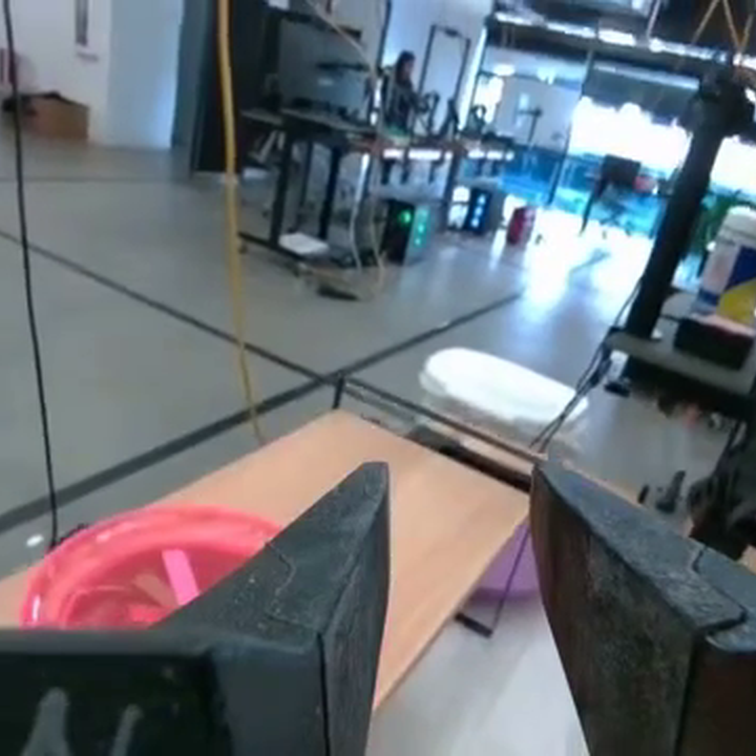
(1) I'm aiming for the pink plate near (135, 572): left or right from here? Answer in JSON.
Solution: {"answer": "left"}
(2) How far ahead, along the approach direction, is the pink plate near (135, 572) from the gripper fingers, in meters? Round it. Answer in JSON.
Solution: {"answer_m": 0.21}
